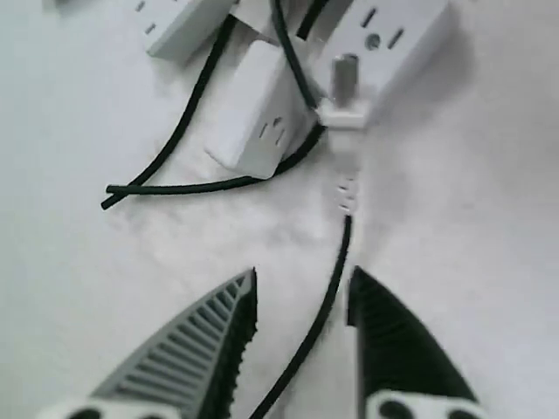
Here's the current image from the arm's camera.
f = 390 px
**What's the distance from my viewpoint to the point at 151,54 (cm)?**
18.2 cm.

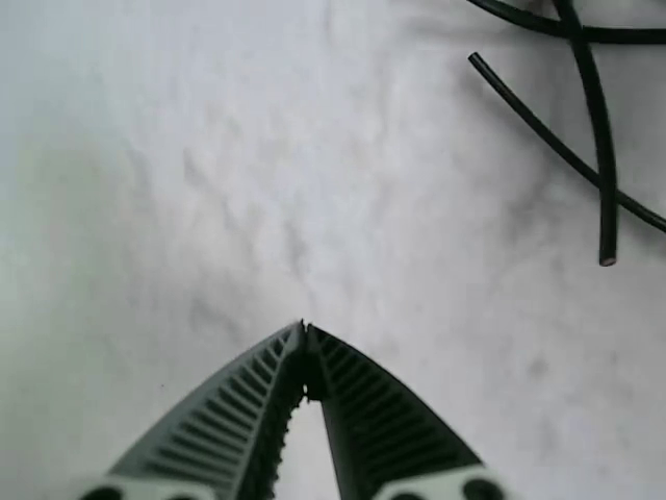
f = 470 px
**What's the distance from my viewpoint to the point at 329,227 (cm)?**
17.6 cm.

